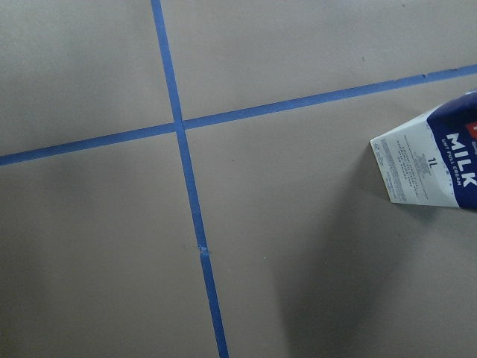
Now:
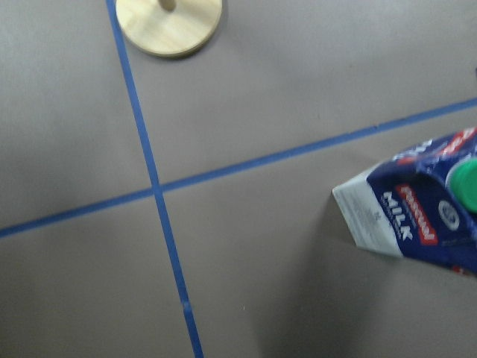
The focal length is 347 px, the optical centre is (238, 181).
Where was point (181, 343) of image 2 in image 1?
[195, 290]
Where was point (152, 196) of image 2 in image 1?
[173, 132]
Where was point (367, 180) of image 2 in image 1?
[427, 120]
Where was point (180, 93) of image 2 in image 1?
[212, 20]
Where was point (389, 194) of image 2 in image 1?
[454, 136]
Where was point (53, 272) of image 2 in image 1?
[61, 206]
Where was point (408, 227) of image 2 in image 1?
[471, 174]
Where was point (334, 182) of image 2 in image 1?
[372, 133]
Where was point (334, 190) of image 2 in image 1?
[373, 140]
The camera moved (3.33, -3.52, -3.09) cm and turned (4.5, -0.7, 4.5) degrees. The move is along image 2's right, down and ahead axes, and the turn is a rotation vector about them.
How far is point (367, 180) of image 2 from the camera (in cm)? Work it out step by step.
Same point in image 1: (427, 120)
Lens distortion: small
Corrected for the turn = (427, 120) rotated by (-4.5, 0.7, -4.5) degrees = (426, 133)
Parallax in x = 426 − 367 = 59 px
Pixels from centre = 426 − 238 = 188 px
Depth = (focal length × move right − pixels from centre × move ahead) ÷ parallax = (347 × 3.33 − 188 × (-3.09)) ÷ 59 = (1155.51 − (-580.92)) ÷ 59 = 1736.43 ÷ 59 = 29.4 cm
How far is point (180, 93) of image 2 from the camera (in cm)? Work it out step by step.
Same point in image 1: (212, 20)
Lens distortion: small
Corrected for the turn = (212, 20) rotated by (-4.5, 0.7, -4.5) degrees = (206, 54)
Parallax in y = 54 − 93 = -39 px
Pixels from centre = 54 − 181 = -127 px
Depth = (focal length × move down − pixels from centre × move ahead) ÷ parallax = (347 × (-3.52) − (-127) × (-3.09)) ÷ (-39) = (-1221.44 − 392.43) ÷ (-39) = -1613.87 ÷ (-39) = 41.4 cm
